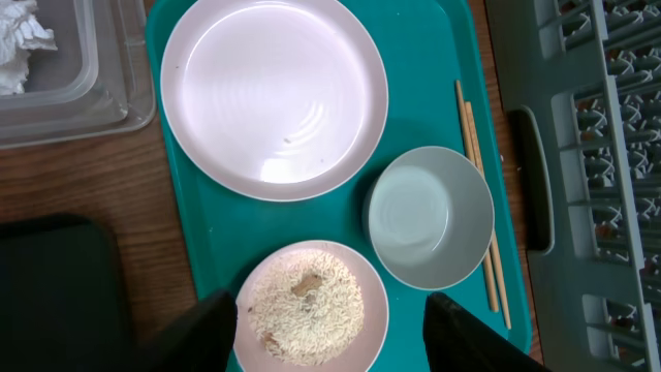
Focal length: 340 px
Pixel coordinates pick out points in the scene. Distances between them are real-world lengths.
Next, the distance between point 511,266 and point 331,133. I get 229 mm.
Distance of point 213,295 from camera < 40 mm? no
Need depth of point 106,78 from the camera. 256 mm, roughly.
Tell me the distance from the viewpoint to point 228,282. Somewhere near 277 mm.
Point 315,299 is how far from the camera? The camera is 277 mm from point 315,299.
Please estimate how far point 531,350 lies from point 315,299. About 261 mm apart.
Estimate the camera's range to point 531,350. 362 mm, roughly.
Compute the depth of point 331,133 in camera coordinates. 301 mm, roughly.
